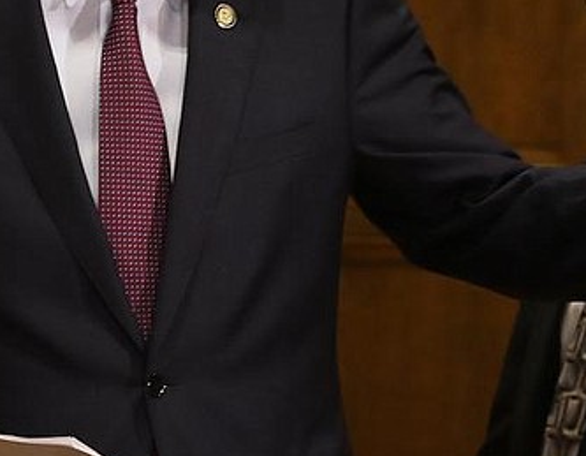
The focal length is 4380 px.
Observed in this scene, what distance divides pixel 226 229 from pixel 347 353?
2.89 m

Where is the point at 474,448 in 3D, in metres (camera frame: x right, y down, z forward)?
(0.31, 0.38, 7.53)

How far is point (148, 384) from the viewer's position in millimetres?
4604

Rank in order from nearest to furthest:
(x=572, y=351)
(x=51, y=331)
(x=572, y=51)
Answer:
1. (x=51, y=331)
2. (x=572, y=351)
3. (x=572, y=51)

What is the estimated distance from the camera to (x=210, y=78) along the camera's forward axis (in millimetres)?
4751

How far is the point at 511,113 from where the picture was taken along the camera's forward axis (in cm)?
746

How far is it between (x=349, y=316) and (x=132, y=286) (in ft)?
9.58

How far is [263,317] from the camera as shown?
15.5 feet

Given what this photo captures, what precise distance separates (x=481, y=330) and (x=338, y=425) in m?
2.59

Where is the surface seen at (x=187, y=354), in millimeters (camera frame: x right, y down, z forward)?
(-111, 134, 4626)

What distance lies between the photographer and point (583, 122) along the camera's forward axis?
7.40m

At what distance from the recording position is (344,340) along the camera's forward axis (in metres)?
7.58

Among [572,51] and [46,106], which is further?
[572,51]

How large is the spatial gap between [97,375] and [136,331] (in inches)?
2.4

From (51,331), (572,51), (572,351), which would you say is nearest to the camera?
(51,331)

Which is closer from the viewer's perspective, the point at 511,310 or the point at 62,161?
the point at 62,161

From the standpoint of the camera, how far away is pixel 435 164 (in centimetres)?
492

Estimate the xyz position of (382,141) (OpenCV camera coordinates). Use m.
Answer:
(0.10, -0.10, 4.93)

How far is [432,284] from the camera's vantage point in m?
7.53

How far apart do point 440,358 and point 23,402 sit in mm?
2969

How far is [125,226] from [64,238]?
10 cm

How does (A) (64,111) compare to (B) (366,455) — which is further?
(B) (366,455)

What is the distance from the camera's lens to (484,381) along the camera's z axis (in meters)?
7.52
